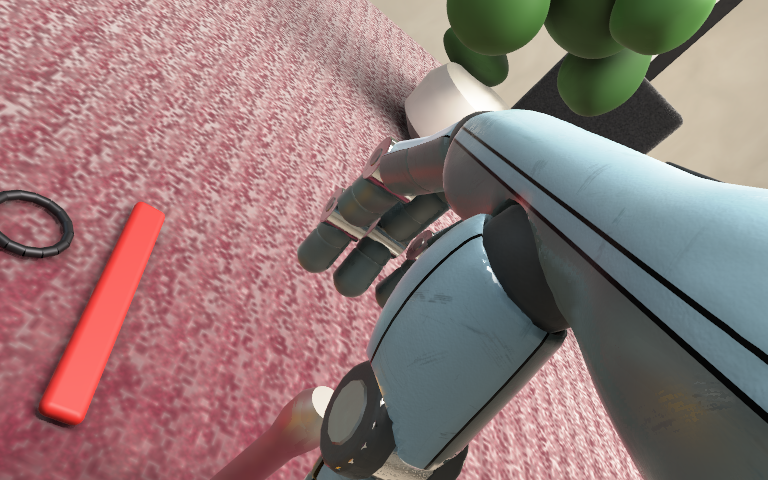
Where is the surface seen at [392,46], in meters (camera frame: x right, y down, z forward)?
(0.020, -0.447, 1.417)

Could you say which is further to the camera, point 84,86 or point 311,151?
point 311,151

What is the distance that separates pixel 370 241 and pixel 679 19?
0.779 m

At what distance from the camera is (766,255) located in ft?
0.212

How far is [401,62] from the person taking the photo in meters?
1.383

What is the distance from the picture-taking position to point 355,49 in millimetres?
1228

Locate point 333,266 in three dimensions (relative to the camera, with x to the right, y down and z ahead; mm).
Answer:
(-57, 30, 691)

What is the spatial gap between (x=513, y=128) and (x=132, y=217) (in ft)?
1.512

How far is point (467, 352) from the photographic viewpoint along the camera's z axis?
0.107 metres

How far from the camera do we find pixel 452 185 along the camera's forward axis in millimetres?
137

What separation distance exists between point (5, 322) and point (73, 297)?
0.169 feet

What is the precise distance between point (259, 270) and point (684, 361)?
0.560 meters

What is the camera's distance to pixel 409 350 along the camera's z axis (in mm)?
112

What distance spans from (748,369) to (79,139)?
1.948 feet

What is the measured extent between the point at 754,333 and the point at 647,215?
23 millimetres

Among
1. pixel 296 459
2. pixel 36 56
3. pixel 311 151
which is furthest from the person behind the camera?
pixel 311 151

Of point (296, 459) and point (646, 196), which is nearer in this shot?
point (646, 196)

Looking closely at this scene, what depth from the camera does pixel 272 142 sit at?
77.8cm

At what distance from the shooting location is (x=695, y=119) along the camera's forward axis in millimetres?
3669

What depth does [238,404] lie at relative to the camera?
0.483m

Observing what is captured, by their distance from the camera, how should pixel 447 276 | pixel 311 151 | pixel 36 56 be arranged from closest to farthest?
pixel 447 276, pixel 36 56, pixel 311 151

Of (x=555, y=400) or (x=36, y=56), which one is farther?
(x=555, y=400)

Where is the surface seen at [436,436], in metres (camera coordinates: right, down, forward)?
(0.010, 0.037, 0.114)
